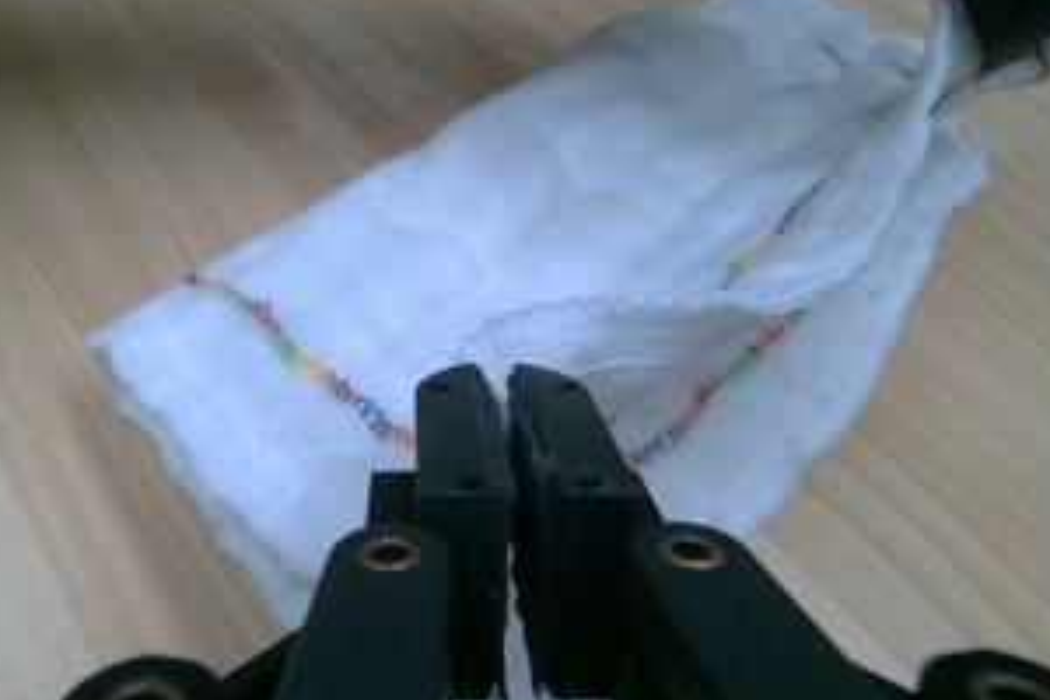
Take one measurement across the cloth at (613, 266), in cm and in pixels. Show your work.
Physical size ≈ 13.8 cm
Opposite edges: (509, 92), (765, 519)
Size in pixels = sqrt((765 - 509)^2 + (519 - 92)^2) = 498 px
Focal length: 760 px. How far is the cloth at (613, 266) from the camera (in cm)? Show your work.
Depth = focal length * physical size / size in pixels = 760 * 13.8 / 498 = 21.1 cm
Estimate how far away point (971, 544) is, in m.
0.18
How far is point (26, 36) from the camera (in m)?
0.23
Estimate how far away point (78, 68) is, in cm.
22.9
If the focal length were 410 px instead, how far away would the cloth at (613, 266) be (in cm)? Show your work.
Depth = focal length * physical size / size in pixels = 410 * 13.8 / 498 = 11.4 cm
